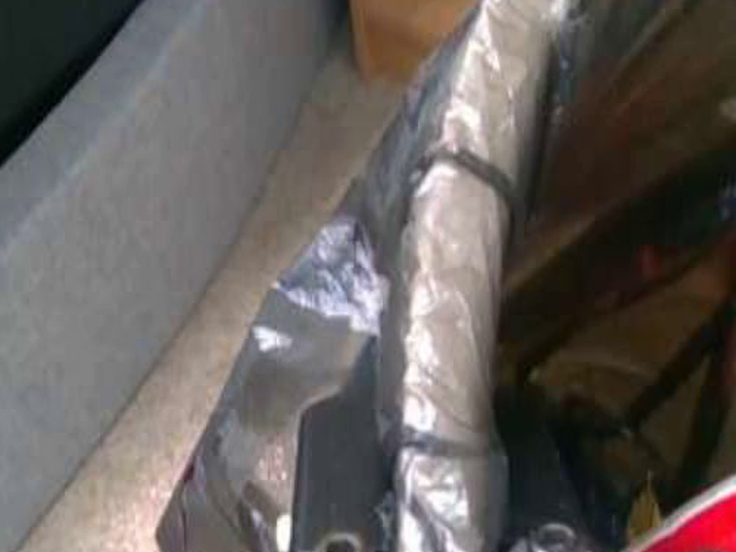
Prompt: Estimate the real-world distance between the spot at x=111, y=502 and the spot at x=58, y=489.
Response: It's about 5.0 centimetres.

Prompt: Tell me if the spot at x=199, y=0 is nearer to the camera than 110 centimetres.
Response: yes

Prompt: Camera-to-spot at x=47, y=436 range?
Response: It's 55.2 centimetres away.

Prompt: Is the spot at x=147, y=164 nearer than 29 centimetres to the camera or not?
Response: no

